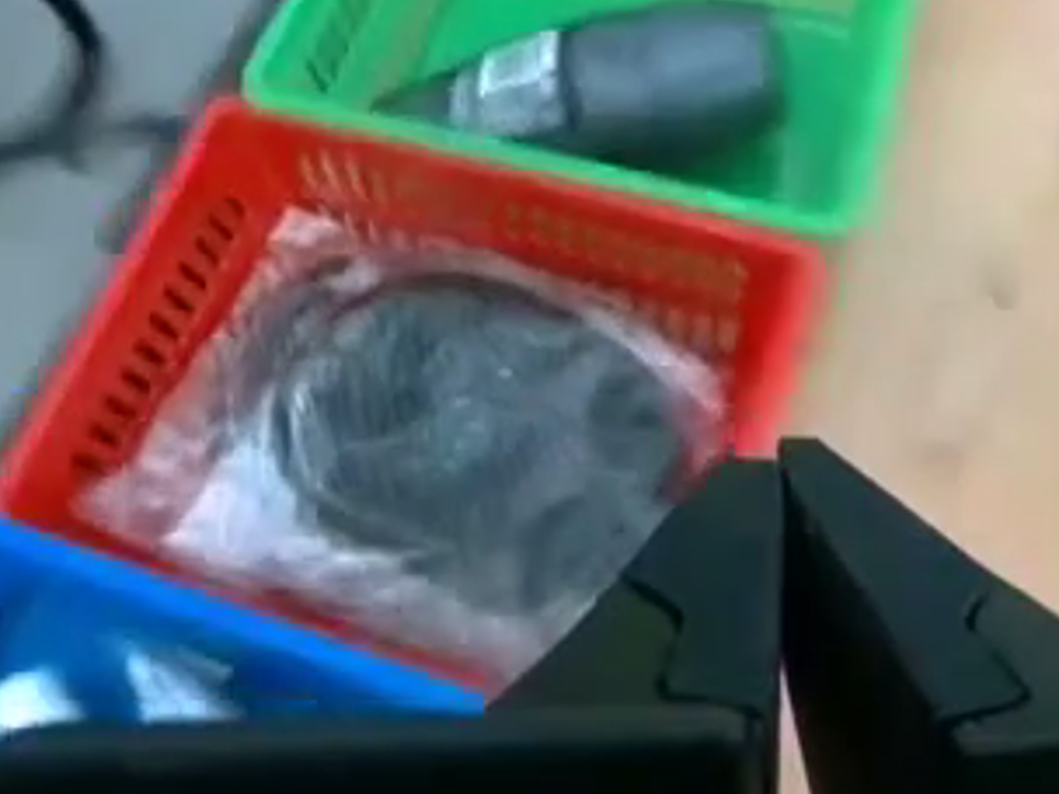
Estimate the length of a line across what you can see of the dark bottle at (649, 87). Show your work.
Actual span ~ 9.2 cm
Endpoints: (426, 87), (778, 87)
Apparent span = 778 - 426 = 352 px
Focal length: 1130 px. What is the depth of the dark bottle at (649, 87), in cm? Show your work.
Distance from the camera = focal length * actual span / apparent span = 1130 * 9.2 / 352 = 29.5 cm
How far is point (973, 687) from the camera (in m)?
0.061
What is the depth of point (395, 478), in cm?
23.6
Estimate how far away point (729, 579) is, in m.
0.075
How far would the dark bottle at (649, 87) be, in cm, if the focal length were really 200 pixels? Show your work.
Distance from the camera = focal length * actual span / apparent span = 200 * 9.2 / 352 = 5.2 cm
